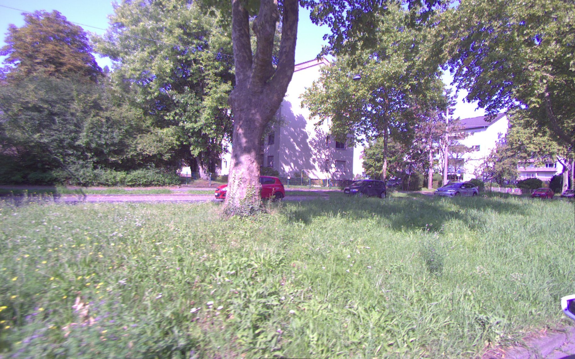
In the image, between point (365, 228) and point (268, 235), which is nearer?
point (268, 235)

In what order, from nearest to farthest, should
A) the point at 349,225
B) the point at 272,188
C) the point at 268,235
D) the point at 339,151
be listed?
the point at 268,235
the point at 349,225
the point at 272,188
the point at 339,151

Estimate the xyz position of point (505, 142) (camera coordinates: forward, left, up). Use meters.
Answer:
(51.32, -37.57, 6.51)

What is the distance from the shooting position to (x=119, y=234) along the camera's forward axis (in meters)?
4.92

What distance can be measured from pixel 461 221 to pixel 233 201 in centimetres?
532

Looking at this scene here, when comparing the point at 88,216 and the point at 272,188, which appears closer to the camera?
the point at 88,216

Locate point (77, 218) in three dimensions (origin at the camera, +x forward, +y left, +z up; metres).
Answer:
(6.52, 4.70, -0.79)

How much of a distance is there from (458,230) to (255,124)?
15.7 feet

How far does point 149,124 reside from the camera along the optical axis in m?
24.7

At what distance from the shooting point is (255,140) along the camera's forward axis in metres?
6.50

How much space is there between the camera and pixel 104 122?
21.0 m

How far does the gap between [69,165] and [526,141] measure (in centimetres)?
6201

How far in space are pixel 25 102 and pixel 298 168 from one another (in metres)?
24.5

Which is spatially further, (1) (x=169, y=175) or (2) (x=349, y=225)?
(1) (x=169, y=175)

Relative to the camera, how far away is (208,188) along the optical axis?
68.4ft

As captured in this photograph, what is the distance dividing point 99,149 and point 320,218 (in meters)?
20.7

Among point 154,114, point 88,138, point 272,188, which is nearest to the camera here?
point 272,188

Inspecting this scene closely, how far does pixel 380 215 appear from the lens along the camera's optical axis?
7.63 metres

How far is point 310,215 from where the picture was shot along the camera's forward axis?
22.4ft

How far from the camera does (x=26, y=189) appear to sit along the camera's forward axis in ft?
51.7

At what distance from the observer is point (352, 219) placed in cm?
642

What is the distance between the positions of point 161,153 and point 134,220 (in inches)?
852

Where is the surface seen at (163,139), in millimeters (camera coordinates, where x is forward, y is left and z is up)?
(22601, 9681, 3100)
